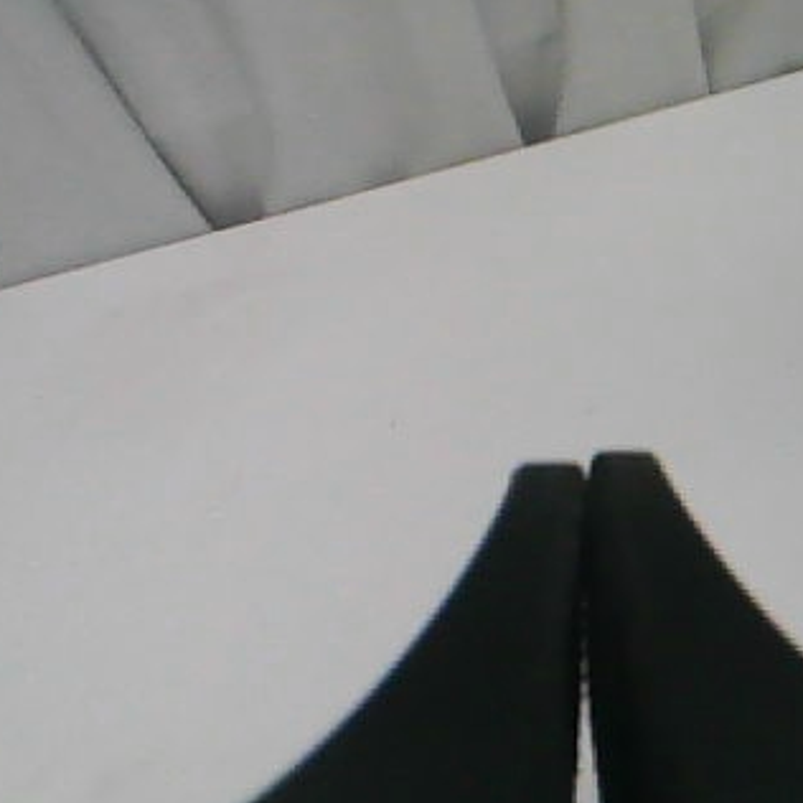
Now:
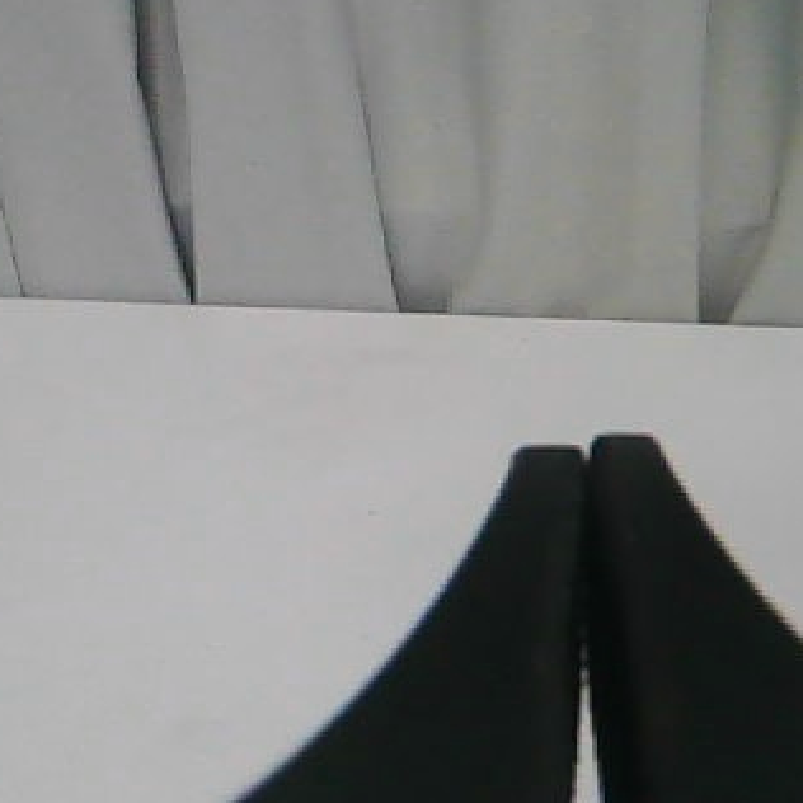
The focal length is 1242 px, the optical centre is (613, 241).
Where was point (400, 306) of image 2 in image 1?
[212, 225]
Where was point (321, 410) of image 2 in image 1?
[159, 379]
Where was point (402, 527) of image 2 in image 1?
[277, 492]
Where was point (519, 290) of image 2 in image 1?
[328, 173]
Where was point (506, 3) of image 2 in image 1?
out of view
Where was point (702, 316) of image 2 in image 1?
[526, 138]
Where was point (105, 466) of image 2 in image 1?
out of view
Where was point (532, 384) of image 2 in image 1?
[370, 277]
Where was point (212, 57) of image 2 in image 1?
out of view
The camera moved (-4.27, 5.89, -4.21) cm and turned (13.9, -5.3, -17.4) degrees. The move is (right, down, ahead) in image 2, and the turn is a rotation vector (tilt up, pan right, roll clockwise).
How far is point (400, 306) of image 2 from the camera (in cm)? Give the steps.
Match in image 1: (212, 225)
Lens distortion: small
Without the rotation = (212, 225) rotated by (-13.9, 5.3, 17.4) degrees = (307, 421)
Shift in y = 421 - 306 = 115 px
Pixels from centre = 421 - 241 = 180 px
Depth = (focal length * move down - pixels from centre * move ahead) / shift = (1242 * 5.89 - 180 * (-4.21)) / 115 = (7315.38 - (-757.8)) / 115 = 8073.18 / 115 = 70.2 cm
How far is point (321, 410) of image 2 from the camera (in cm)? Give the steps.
Match in image 1: (159, 379)
Lens distortion: small
Without the rotation = (159, 379) rotated by (-13.9, 5.3, 17.4) degrees = (201, 554)
Shift in y = 554 - 410 = 144 px
Pixels from centre = 554 - 241 = 313 px
Depth = (focal length * move down - pixels from centre * move ahead) / shift = (1242 * 5.89 - 313 * (-4.21)) / 144 = (7315.38 - (-1317.73)) / 144 = 8633.11 / 144 = 60.0 cm
